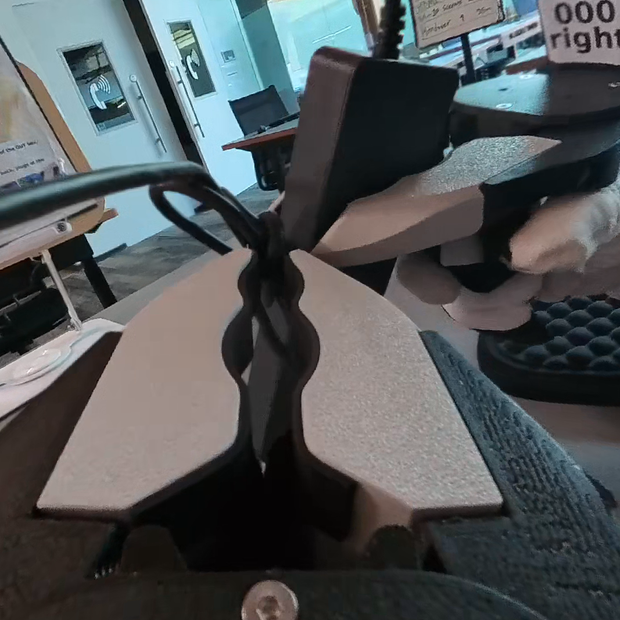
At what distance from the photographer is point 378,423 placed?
7.7cm

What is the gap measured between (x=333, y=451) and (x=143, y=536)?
1.14 inches

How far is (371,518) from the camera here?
69mm

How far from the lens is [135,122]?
4.757 m

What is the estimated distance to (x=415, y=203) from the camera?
14.6cm

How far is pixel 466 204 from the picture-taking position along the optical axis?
5.79 inches

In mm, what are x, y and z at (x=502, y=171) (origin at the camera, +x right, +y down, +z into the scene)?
(60, -44, 152)

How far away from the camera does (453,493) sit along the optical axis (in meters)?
0.068

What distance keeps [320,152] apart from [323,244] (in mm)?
28

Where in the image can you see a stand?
[58,287]

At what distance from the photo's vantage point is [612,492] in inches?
9.41

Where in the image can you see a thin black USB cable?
(218, 196)

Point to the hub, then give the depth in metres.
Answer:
(369, 142), 0.142 metres

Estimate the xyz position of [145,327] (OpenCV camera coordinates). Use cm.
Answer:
(-3.4, 0.3, 9.4)

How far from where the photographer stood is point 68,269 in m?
4.734
